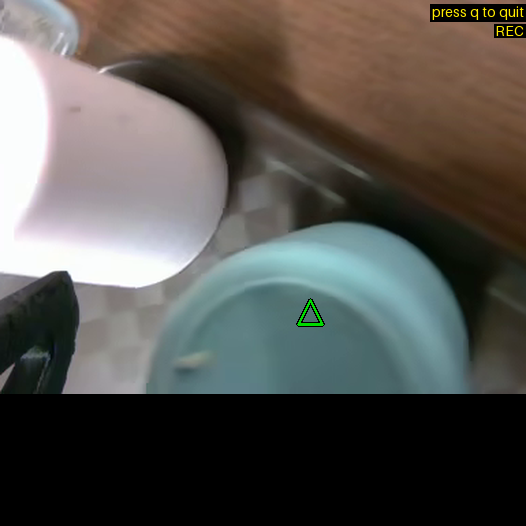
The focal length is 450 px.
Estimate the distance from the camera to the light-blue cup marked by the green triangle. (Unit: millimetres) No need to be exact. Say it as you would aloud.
seventy-seven millimetres
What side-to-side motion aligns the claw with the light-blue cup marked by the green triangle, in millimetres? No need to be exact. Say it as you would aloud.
right: one millimetre
